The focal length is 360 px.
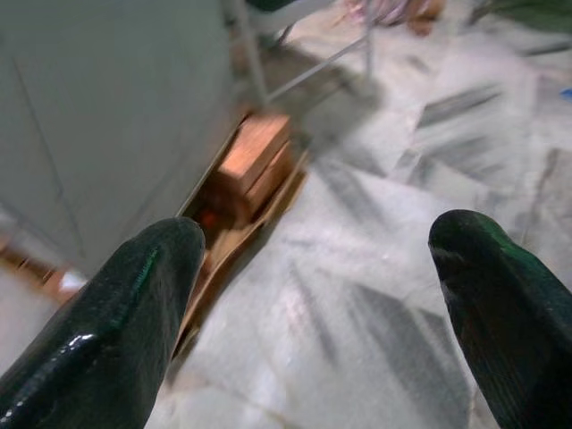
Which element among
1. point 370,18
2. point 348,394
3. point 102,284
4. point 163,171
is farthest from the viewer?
point 370,18

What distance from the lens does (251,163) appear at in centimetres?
77.2

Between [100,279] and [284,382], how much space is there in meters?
0.724

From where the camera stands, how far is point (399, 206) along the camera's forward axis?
92.8 centimetres

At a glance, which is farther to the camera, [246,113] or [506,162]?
[506,162]

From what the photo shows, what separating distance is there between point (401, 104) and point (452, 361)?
0.762m

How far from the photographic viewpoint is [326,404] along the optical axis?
689 mm

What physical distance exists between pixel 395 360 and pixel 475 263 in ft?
2.397

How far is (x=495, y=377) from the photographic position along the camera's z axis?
7.5 centimetres

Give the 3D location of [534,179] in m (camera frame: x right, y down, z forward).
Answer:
(0.666, -0.086, 0.966)

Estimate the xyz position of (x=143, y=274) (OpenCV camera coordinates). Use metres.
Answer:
(-0.026, 0.012, 0.068)

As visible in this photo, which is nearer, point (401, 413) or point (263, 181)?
point (401, 413)

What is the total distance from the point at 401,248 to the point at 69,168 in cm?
70.5

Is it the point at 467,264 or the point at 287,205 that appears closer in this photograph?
the point at 467,264

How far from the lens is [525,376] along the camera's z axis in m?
0.066

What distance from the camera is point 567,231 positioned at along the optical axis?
0.881 metres

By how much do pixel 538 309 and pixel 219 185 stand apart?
0.780 meters

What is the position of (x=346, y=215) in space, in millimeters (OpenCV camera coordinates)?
(153, 12, 914)

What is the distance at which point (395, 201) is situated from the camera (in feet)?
3.066

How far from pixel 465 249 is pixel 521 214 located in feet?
3.245

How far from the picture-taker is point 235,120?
78.7cm

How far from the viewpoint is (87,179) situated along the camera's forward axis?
44.1cm

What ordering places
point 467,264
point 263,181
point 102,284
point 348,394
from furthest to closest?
point 263,181 > point 348,394 > point 467,264 > point 102,284
